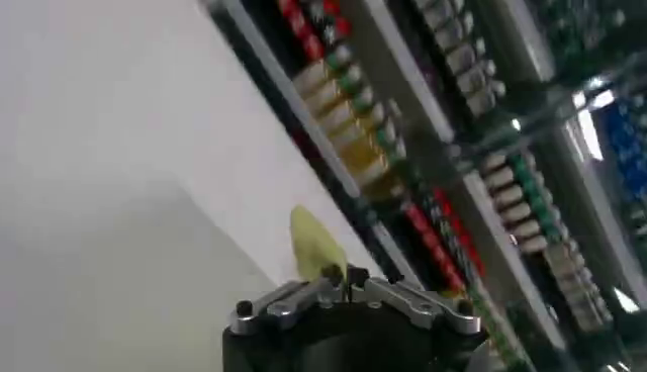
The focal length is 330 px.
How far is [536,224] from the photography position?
1170 mm

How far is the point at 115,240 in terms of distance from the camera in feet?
0.678

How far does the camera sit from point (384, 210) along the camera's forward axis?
41.84 inches

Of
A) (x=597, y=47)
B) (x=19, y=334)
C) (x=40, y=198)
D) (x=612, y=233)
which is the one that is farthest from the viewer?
(x=612, y=233)

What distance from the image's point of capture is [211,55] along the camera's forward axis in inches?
18.44

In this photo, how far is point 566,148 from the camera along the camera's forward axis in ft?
3.724

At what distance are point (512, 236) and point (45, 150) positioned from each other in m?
1.327

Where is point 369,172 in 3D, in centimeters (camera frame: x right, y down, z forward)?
(15.3, -6.1, 113.4)

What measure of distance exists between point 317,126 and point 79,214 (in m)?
0.932

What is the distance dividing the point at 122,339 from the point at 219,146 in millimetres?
230

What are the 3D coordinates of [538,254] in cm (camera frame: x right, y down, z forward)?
(79.5, 23.8, 123.1)

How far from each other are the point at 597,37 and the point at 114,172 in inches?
51.97

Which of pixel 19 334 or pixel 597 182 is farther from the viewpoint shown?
pixel 597 182

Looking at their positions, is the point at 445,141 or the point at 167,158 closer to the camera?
the point at 167,158

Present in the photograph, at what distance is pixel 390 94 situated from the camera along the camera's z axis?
4.348 ft

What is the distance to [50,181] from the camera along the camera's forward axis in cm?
18.9

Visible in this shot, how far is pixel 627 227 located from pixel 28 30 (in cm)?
163.4

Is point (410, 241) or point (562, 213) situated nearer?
point (410, 241)

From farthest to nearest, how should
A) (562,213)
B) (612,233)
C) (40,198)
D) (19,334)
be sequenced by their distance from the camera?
(562,213), (612,233), (40,198), (19,334)

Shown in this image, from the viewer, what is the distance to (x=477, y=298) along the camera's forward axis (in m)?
1.271

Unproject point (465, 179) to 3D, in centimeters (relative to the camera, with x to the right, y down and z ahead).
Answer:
(46.9, -3.6, 110.7)

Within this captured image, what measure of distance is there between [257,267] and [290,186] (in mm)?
187

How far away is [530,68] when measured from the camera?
1.068 m
